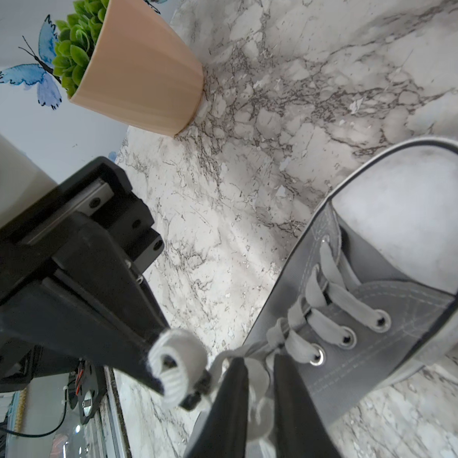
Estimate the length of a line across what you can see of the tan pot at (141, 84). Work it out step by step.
True size ≈ 12.3 cm
Edge pixels: (95, 46), (201, 89)
Size in pixels = sqrt((201 - 95)^2 + (89 - 46)^2) = 114 px
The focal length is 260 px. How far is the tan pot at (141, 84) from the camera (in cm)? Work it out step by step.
Distance = focal length * true size / size in pixels = 260 * 12.3 / 114 = 28.1 cm
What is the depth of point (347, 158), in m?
0.182
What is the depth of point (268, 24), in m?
0.276
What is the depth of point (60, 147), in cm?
53.9
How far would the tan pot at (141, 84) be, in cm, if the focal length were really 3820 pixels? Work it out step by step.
Distance = focal length * true size / size in pixels = 3820 * 12.3 / 114 = 412.2 cm
